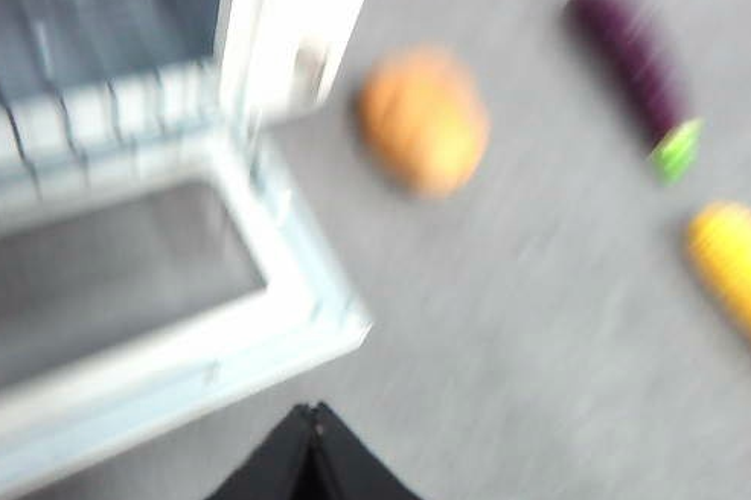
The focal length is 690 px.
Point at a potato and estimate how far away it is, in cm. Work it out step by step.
Pixel: (424, 122)
Edges: (392, 57), (457, 188)
Span in the image = √((457 − 392)² + (188 − 57)²) = 146 px
Actual span ≈ 9.2 cm
Distance from the camera = focal length × actual span ÷ span in the image = 690 × 9.2 ÷ 146 = 43.5 cm
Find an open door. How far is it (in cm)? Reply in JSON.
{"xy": [72, 302], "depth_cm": 37.9}
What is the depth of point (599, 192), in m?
0.496
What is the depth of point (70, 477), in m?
0.346
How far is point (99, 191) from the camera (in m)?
0.408
